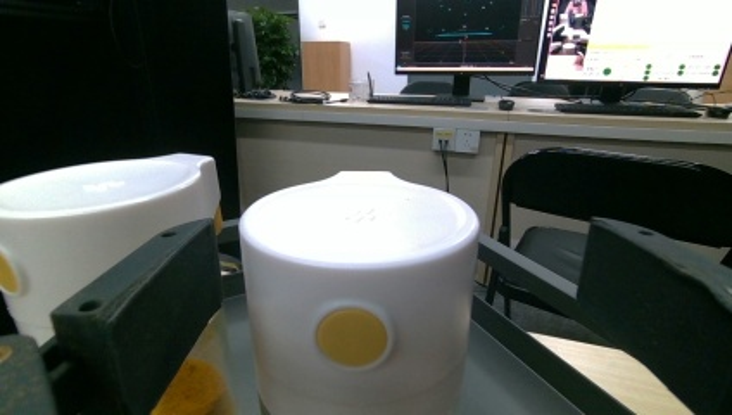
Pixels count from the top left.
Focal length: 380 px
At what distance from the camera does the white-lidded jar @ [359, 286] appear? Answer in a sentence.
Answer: The white-lidded jar @ [359, 286] has a depth from the camera of 8.6 cm.
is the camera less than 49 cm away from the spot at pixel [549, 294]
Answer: yes
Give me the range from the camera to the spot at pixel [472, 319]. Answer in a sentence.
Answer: The z-distance from the camera to the spot at pixel [472, 319] is 28.8 cm.
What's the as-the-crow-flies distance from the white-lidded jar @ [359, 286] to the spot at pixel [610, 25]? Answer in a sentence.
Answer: Taking depth into account, the white-lidded jar @ [359, 286] and the spot at pixel [610, 25] are 173.7 cm apart.
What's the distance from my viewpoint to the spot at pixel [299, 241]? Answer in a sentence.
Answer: The depth of the spot at pixel [299, 241] is 9.5 cm.
